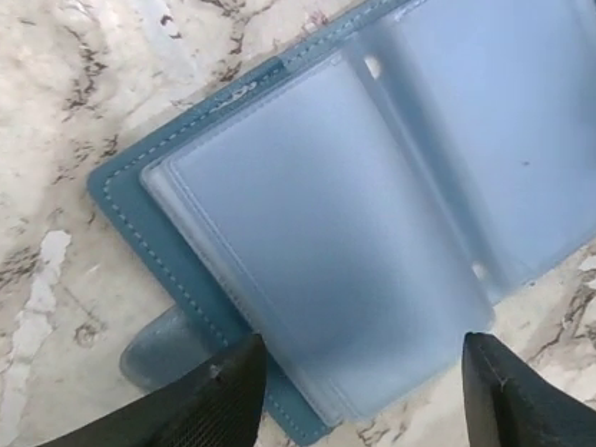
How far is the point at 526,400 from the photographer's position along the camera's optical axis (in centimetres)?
9.3

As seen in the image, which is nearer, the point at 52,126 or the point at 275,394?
the point at 52,126

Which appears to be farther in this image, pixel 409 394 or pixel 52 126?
pixel 409 394

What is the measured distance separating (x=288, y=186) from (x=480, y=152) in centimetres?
5.9

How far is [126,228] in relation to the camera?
17.0cm

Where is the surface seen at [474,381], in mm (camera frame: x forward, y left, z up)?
(127, -38, -34)

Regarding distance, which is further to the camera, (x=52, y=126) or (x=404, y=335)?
(x=404, y=335)

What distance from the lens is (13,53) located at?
157 millimetres

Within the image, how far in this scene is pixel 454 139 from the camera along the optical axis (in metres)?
0.178

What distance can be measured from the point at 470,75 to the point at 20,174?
0.393 feet

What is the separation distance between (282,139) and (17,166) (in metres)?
0.064

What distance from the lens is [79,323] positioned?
0.174 m

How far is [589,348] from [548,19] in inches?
4.75

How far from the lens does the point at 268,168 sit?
6.52 inches

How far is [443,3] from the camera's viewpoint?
168mm

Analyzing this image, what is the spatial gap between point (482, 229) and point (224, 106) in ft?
0.276

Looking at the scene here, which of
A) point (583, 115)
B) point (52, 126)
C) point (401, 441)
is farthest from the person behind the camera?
point (401, 441)

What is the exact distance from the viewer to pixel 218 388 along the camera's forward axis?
0.359 feet

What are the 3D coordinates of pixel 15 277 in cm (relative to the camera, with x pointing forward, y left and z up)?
(16.8, 7.0, -1.4)

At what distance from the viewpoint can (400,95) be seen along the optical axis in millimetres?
173

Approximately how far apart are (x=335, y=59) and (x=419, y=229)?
53mm

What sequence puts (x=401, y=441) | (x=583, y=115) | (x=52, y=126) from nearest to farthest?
(x=52, y=126), (x=583, y=115), (x=401, y=441)

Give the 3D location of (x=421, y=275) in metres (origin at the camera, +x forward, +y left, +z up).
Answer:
(0.185, -0.038, -0.016)
